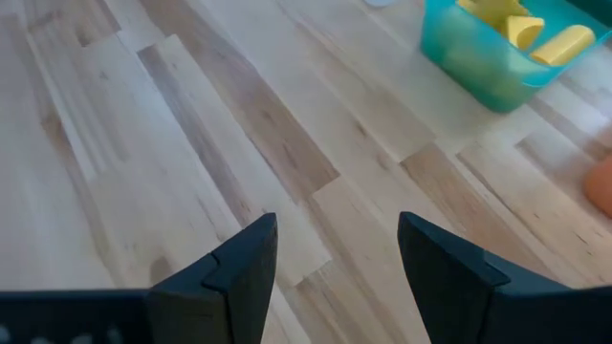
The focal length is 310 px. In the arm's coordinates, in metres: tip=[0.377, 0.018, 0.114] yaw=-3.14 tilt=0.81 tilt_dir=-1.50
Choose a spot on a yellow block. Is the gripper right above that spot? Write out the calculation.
Yellow block: pixel (572, 41)
Going straight down, the gripper lands at: (338, 275)
Error right in the picture ≈ 0.205 m
Error up in the picture ≈ 0.188 m
Picture right, in the arm's axes = (cos(yaw), sin(yaw)) = (cos(-3.14), sin(-3.14)) = (-1.000, -0.002)
Picture up, in the arm's axes = (-sin(yaw), cos(yaw)) = (0.002, -1.000)
Move = error right × picture right + error up × picture up = 0.205 × (-1.000, -0.002) + 0.188 × (0.002, -1.000) = (-0.205, -0.188) m
Target = tip + move = (0.377, 0.018) + (-0.205, -0.188) = (0.172, -0.170) m
Length of the move = √((-0.205)² + (-0.188)²) = 0.278 m
Lined up (within 0.02 m)? 0.278 ≥ 0.02, so no
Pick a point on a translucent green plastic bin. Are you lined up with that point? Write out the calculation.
Translucent green plastic bin: pixel (493, 70)
Going straight down, the gripper lands at: (338, 275)
Error right in the picture ≈ 0.127 m
Error up in the picture ≈ 0.151 m
Picture right, in the arm's axes = (cos(yaw), sin(yaw)) = (cos(-3.14), sin(-3.14)) = (-1.000, -0.002)
Picture up, in the arm's axes = (-sin(yaw), cos(yaw)) = (0.002, -1.000)
Move = error right × picture right + error up × picture up = 0.127 × (-1.000, -0.002) + 0.151 × (0.002, -1.000) = (-0.127, -0.151) m
Target = tip + move = (0.377, 0.018) + (-0.127, -0.151) = (0.250, -0.133) m
Length of the move = √((-0.127)² + (-0.151)²) = 0.197 m
Lined up (within 0.02 m)? 0.197 ≥ 0.02, so no
